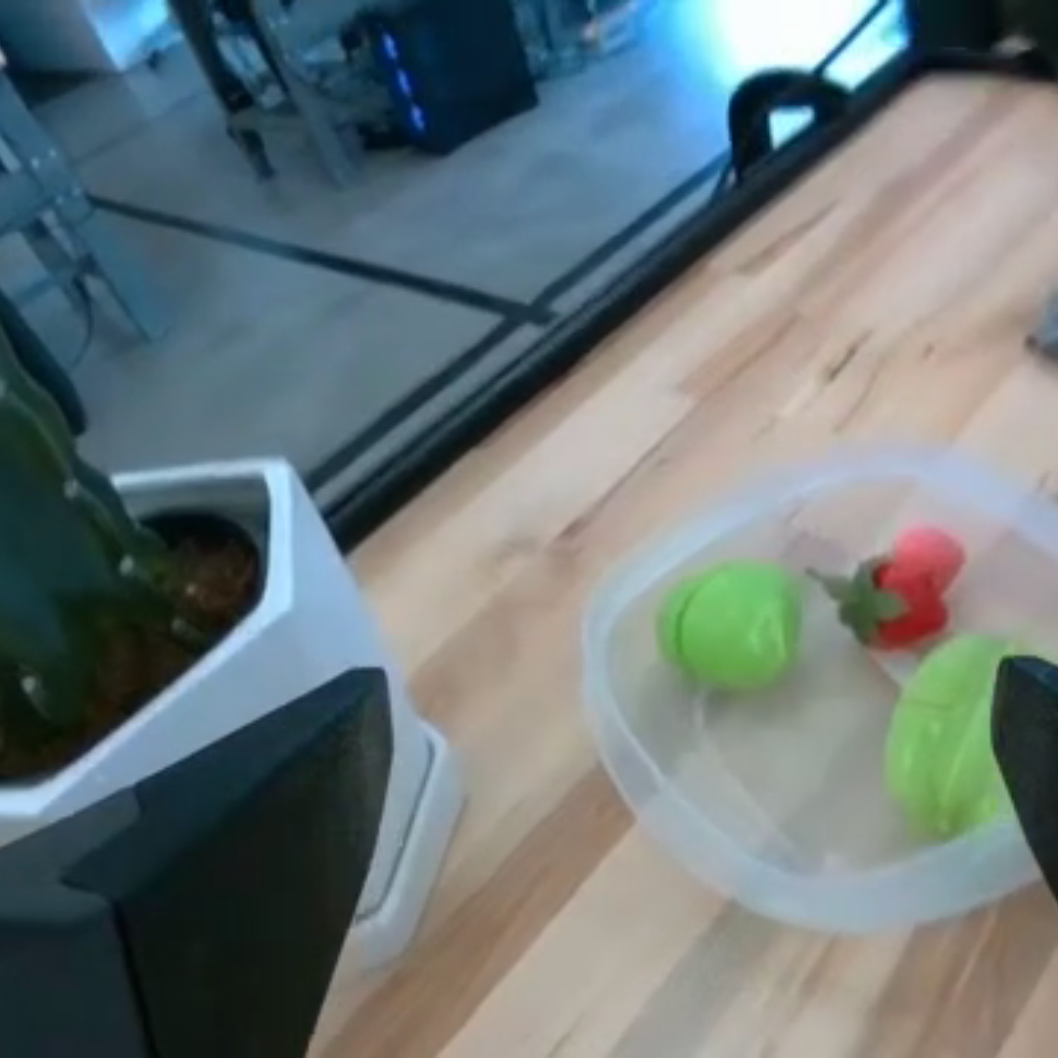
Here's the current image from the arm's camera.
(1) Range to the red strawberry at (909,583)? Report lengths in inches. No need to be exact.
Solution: ~14 inches
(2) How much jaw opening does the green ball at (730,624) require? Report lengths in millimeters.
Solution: ~50 millimeters
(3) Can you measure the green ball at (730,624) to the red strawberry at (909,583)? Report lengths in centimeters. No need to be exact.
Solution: ~7 centimeters
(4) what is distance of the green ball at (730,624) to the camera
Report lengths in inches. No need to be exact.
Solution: ~13 inches
